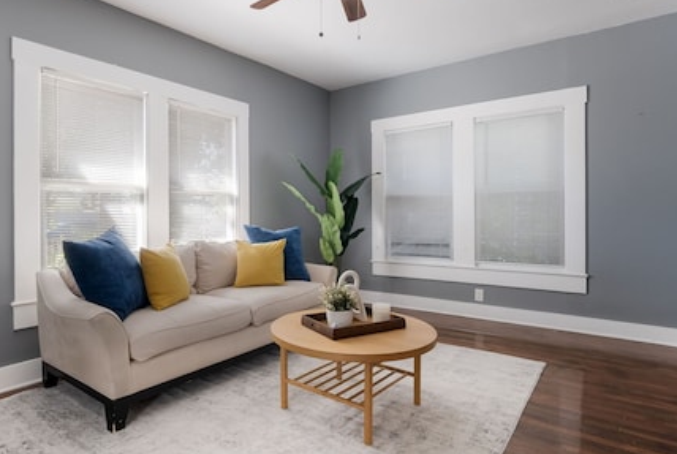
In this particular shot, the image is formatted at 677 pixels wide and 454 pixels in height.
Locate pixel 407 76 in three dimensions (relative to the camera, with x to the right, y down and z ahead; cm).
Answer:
(76, -177, 483)

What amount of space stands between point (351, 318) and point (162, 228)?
1.90 m

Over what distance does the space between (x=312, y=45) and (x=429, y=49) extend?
119cm

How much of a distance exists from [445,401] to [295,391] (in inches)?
34.7

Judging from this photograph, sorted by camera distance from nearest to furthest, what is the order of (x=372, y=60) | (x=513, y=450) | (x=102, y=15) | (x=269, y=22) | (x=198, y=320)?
1. (x=513, y=450)
2. (x=198, y=320)
3. (x=102, y=15)
4. (x=269, y=22)
5. (x=372, y=60)

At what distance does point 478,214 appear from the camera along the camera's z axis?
450 centimetres

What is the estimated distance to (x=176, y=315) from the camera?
231 centimetres

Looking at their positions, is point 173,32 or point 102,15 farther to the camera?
point 173,32

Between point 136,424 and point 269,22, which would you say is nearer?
point 136,424

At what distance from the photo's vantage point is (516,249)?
4.35 meters

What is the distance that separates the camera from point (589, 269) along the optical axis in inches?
158

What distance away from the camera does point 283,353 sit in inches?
89.0

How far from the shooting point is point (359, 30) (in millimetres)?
3603

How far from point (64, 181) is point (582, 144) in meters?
4.36

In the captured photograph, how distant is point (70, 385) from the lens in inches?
96.3

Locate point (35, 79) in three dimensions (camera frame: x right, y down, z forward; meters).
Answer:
(-2.02, -0.98, 2.43)

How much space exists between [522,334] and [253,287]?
8.09ft

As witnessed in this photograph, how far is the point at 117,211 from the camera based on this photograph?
2.99 meters

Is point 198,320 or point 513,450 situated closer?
point 513,450

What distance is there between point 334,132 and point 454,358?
10.7ft

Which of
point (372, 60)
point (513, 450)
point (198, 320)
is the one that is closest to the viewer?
point (513, 450)

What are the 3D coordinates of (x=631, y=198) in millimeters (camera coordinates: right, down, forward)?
(2470, -253, 3828)

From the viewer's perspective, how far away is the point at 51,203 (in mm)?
2583
